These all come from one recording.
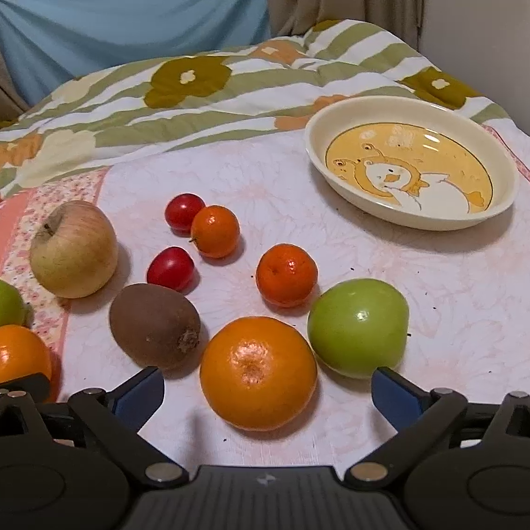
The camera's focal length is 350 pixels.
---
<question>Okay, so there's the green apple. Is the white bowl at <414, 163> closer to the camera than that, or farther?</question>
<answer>Farther.</answer>
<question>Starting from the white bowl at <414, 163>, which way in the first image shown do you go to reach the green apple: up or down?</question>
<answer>Down.</answer>
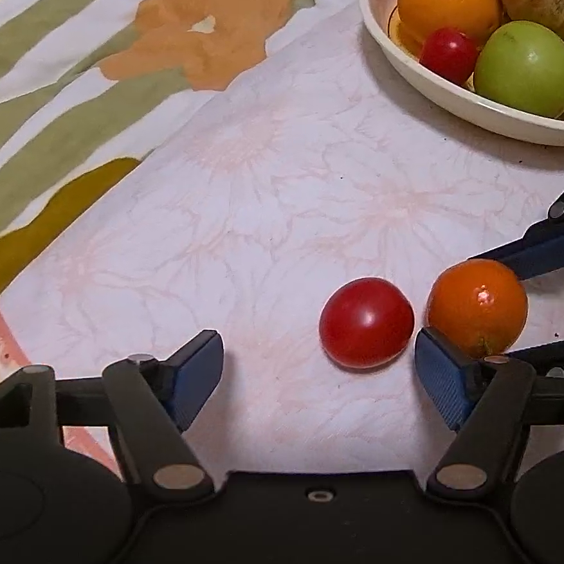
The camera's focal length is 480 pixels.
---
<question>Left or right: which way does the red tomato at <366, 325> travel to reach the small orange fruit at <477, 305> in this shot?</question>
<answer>Right.</answer>
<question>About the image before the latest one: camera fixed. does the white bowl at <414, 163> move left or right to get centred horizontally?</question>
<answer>Left.</answer>
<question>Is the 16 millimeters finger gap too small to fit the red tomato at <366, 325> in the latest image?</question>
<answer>Yes.</answer>
